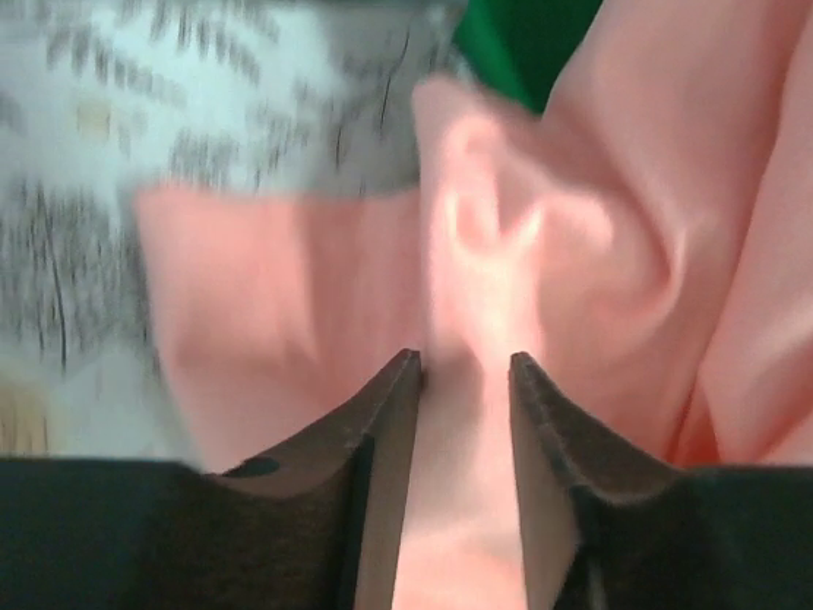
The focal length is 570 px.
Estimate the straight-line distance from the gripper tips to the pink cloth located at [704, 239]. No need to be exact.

Roughly 73 mm.

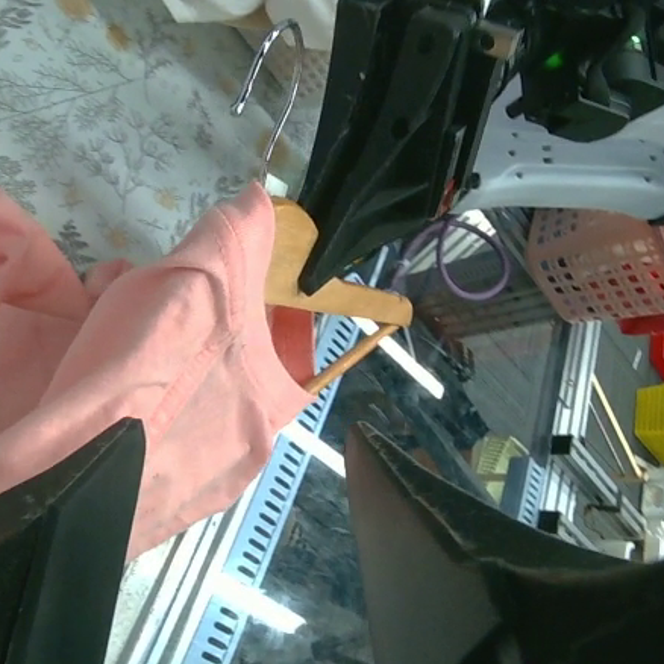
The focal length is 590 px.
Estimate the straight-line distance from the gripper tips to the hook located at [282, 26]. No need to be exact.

Roughly 371 mm.

